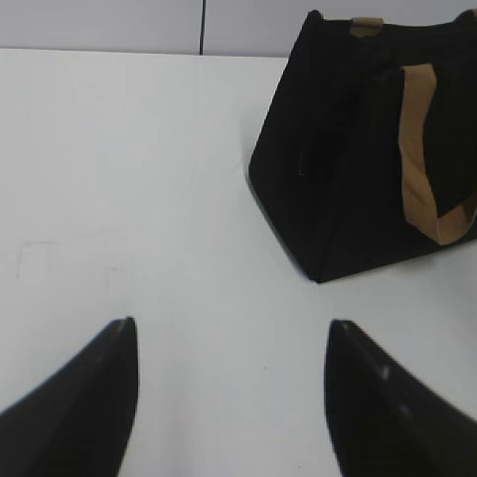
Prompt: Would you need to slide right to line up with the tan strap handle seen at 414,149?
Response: yep

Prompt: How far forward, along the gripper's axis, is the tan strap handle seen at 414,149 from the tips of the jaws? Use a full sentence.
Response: Projected onto the approach axis, the distance from the fingertips to the tan strap handle seen at 414,149 comes to 243 mm.

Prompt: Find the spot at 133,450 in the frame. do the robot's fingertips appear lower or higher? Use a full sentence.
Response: In the frame, the robot's fingertips appear higher than the spot at 133,450.

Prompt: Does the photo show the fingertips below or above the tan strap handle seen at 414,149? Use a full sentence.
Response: In the photo, the fingertips are below the tan strap handle seen at 414,149.

